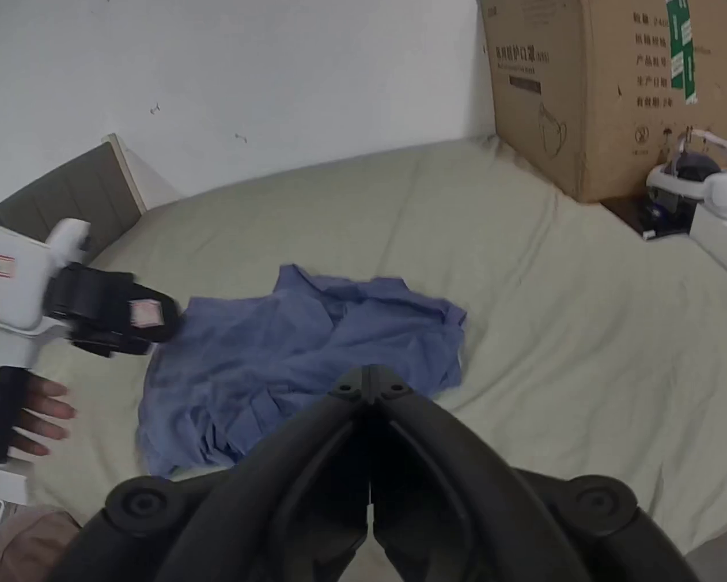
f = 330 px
| viewer distance to point (x=322, y=91) | 96.0 cm |
| range to point (x=532, y=162) | 76.3 cm |
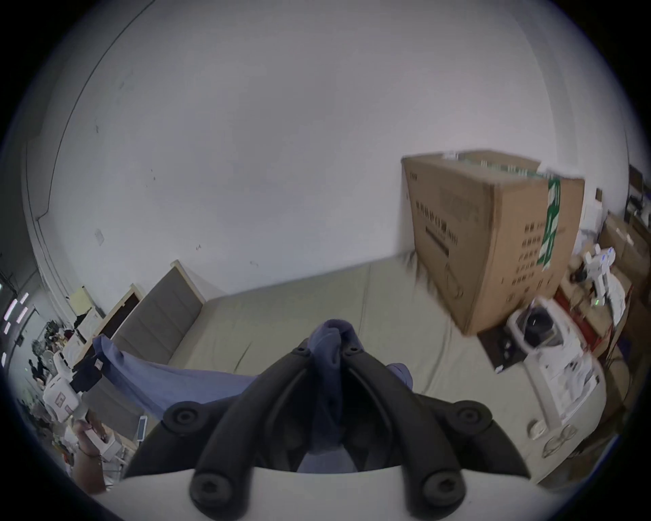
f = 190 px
| viewer distance to point (x=330, y=278) | 106.9 cm |
| range to point (x=216, y=295) | 128.6 cm |
